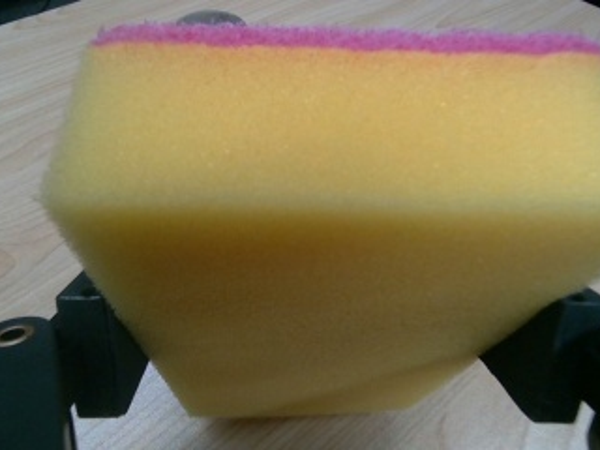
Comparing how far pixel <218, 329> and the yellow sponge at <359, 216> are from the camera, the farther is pixel <218, 329>.
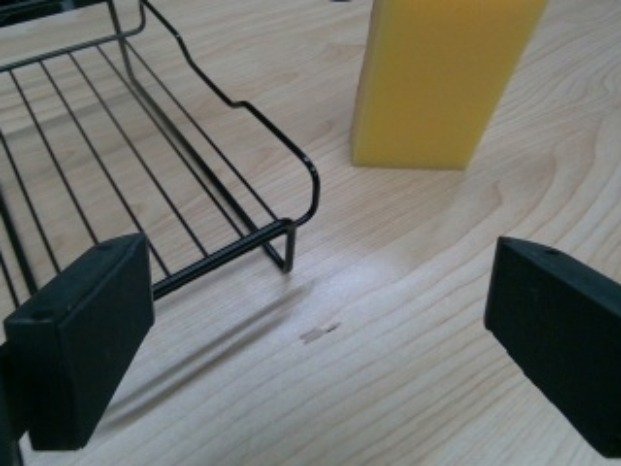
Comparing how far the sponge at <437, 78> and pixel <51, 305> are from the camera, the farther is the sponge at <437, 78>.
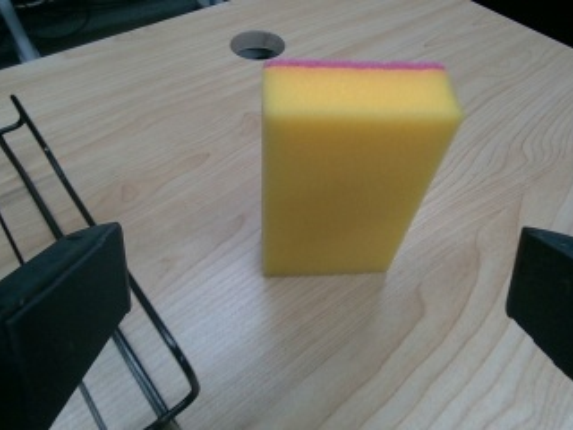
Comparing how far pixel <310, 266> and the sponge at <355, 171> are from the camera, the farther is pixel <310, 266>.
